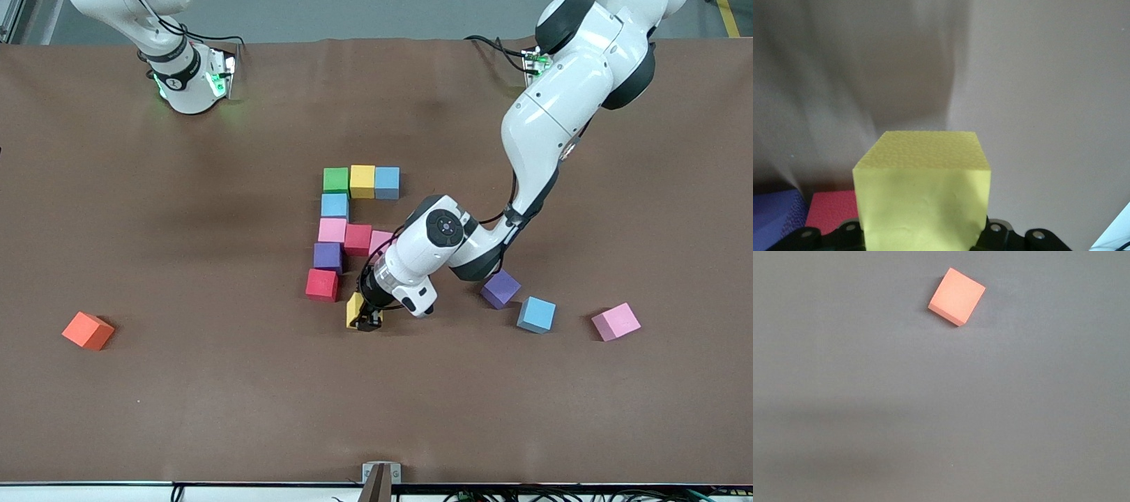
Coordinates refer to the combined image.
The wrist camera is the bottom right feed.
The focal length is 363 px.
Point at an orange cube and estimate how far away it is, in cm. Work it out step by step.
Location: (957, 296)
Endpoints: (944, 318), (967, 277)
Span in the image = √((967 - 944)² + (318 - 277)²) = 47 px
Real span ≈ 6.7 cm
Depth = focal length · real span / span in the image = 363 · 6.7 / 47 = 51.7 cm
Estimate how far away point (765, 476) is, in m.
0.660
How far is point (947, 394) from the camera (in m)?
0.622
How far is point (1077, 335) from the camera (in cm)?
59.6
